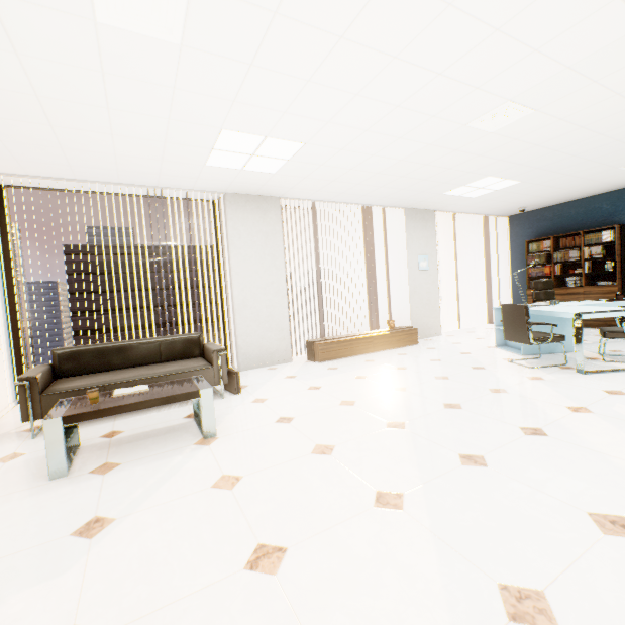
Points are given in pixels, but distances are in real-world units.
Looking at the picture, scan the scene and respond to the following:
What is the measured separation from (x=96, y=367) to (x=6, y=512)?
6.93 feet

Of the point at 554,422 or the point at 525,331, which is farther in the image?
the point at 525,331

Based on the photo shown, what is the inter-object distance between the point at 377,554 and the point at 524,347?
482cm

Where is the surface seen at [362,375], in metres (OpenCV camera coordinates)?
(0.73, 0.90, 4.68)

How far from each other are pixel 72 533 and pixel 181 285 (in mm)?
60731

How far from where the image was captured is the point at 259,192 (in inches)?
215

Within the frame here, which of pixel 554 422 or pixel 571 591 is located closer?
pixel 571 591

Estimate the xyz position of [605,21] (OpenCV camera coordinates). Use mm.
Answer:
(2091, -2076, 2293)

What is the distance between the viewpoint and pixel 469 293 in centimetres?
7964

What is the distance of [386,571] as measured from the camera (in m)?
1.40

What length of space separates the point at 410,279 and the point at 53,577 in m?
7.07

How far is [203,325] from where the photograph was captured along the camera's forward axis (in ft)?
197

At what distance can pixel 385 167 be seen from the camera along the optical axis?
4.74 metres

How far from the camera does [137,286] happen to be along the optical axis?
5471 centimetres

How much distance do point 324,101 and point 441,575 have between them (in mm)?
3512

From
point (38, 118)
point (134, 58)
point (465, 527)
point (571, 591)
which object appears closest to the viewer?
point (571, 591)

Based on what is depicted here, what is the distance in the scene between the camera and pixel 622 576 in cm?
131

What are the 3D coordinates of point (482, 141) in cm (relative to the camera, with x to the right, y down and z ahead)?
(217, -218, 412)

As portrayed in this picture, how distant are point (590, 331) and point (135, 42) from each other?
28.9ft

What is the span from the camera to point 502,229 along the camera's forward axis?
9325mm

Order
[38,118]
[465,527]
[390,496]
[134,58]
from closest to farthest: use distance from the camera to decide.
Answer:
[465,527] < [390,496] < [134,58] < [38,118]

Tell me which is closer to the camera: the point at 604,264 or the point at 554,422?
the point at 554,422

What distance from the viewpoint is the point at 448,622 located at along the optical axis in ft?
3.86
